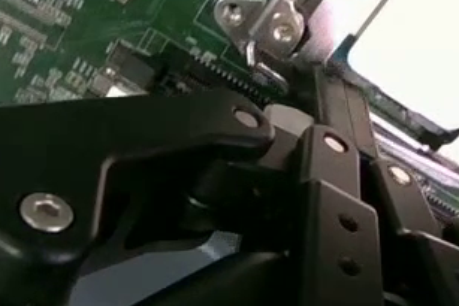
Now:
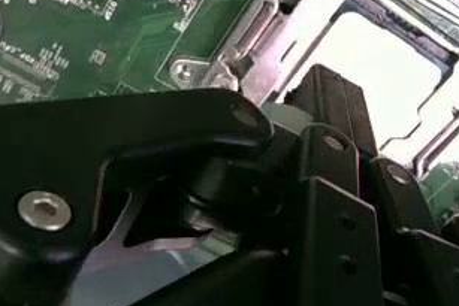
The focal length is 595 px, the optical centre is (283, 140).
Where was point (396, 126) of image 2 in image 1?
out of view
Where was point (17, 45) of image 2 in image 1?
out of view
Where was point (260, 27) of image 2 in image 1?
out of view
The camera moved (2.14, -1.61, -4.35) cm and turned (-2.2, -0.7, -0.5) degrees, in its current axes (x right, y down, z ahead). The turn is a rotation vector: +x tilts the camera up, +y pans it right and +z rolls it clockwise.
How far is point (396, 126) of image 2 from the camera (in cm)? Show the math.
Same point in image 1: out of view, so can't triangulate
Depth by eye ≈ 19.6 cm
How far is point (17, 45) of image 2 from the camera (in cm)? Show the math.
Same point in image 1: out of view, so can't triangulate
Depth by eye ≈ 19.0 cm
